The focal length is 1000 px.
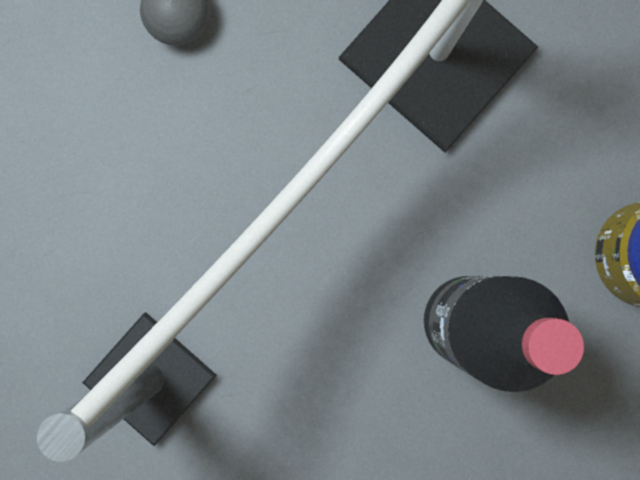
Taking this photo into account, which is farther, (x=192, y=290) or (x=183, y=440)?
(x=183, y=440)

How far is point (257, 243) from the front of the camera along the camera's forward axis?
629 millimetres

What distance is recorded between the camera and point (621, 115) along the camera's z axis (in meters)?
0.853

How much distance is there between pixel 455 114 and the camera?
83.6 centimetres

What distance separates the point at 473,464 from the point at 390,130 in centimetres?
29.0

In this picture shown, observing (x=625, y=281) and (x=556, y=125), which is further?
(x=556, y=125)

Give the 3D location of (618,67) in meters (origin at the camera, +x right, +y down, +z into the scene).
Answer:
(0.254, -0.147, 0.854)

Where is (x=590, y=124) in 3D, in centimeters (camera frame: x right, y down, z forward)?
(23.0, -9.8, 85.2)

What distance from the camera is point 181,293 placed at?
84.4cm

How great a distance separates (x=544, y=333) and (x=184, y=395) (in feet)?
1.226

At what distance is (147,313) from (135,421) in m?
0.089

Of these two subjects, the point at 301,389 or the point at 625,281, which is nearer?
the point at 625,281

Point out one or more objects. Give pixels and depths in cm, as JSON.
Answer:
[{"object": "bottle", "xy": [502, 331], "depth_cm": 61.1}]

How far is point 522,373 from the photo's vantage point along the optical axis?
623 millimetres

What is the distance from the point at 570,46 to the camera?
85.4cm

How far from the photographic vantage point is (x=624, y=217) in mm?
795

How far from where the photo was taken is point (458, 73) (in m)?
0.838

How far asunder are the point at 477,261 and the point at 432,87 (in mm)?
151
